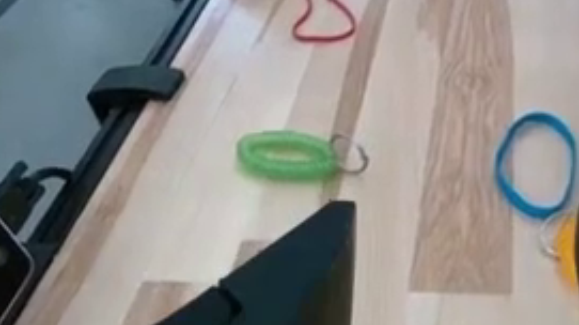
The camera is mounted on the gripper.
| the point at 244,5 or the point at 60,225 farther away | the point at 244,5 |
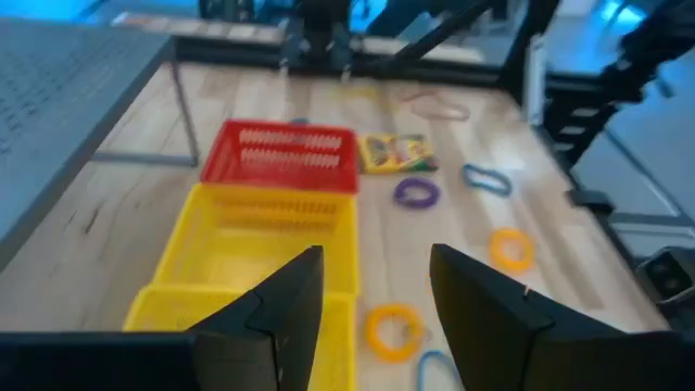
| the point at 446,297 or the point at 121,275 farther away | the point at 121,275 |
